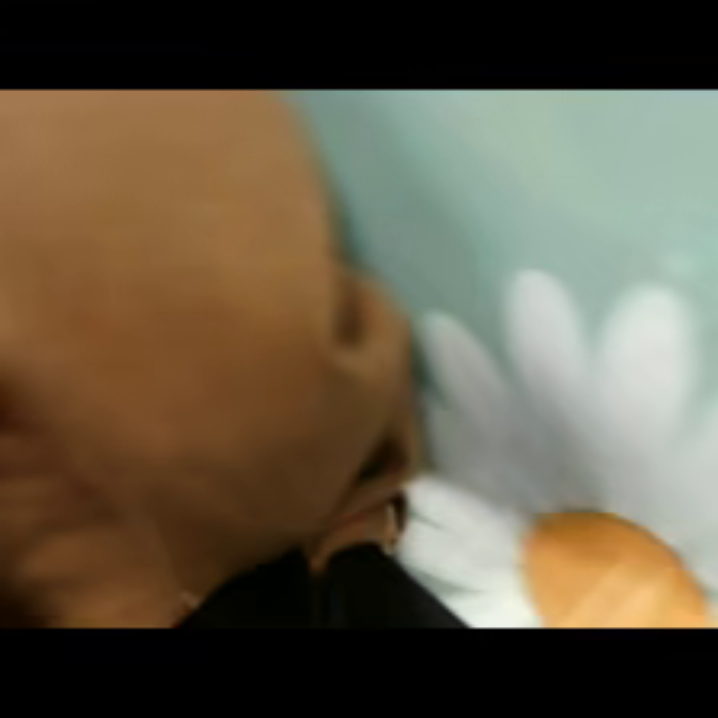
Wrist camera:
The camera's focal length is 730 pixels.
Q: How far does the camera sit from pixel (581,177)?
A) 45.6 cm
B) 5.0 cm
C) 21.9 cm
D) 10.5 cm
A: D
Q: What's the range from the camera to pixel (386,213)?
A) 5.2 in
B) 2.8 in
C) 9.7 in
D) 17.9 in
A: A
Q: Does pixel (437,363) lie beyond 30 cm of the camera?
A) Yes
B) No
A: B
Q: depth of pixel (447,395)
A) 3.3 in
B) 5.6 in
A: B
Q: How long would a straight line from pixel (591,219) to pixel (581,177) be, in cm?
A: 0.6 cm
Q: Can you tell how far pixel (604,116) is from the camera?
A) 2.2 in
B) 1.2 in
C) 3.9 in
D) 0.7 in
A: C
